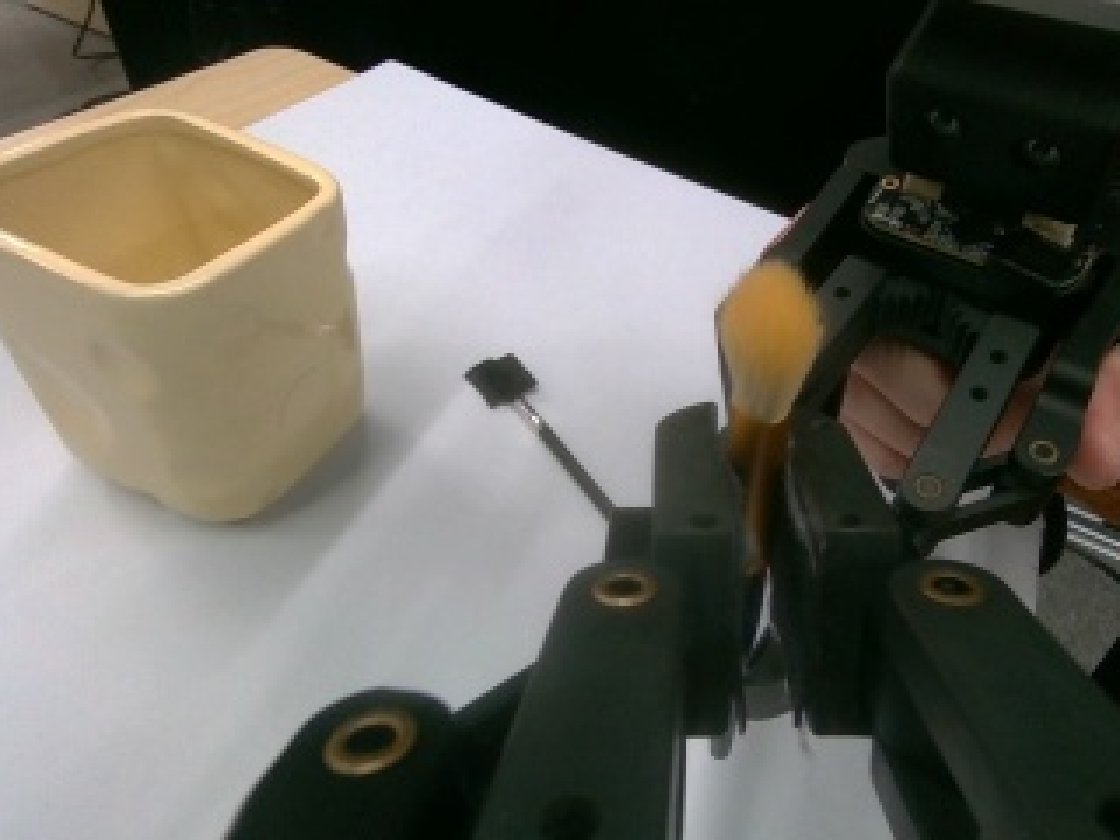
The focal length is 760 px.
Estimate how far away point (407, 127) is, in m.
0.486
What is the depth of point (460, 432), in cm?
32.6
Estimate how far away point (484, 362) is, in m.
0.352
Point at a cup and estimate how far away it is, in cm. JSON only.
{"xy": [145, 236], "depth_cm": 26.7}
